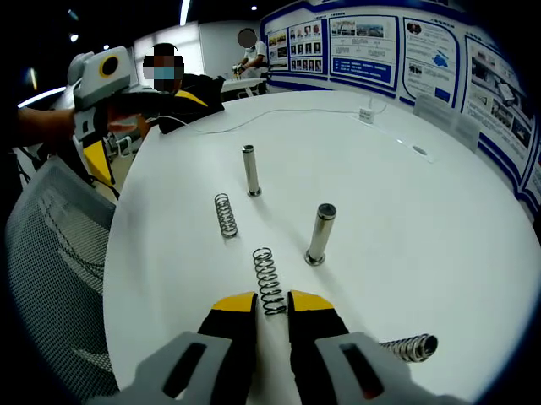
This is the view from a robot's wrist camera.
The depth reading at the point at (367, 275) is 12.6 cm.
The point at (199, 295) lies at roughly 12.1 cm from the camera.
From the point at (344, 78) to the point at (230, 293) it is 291.4 cm.
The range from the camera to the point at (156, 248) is 15.4 cm.
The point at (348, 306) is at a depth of 11.0 cm.
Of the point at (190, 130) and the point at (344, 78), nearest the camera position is the point at (190, 130).
